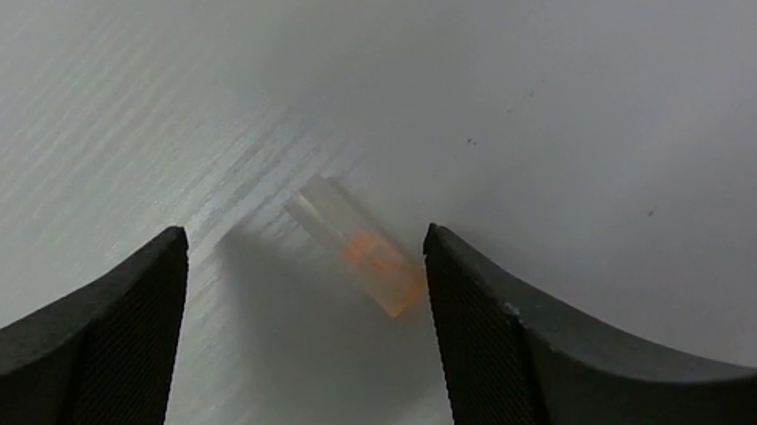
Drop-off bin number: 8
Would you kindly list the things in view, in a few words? Small translucent and orange piece, pale surface, two gripper fingers
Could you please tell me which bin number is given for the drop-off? 8
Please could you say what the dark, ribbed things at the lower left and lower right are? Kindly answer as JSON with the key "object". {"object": "gripper fingers"}
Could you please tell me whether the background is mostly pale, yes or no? Yes
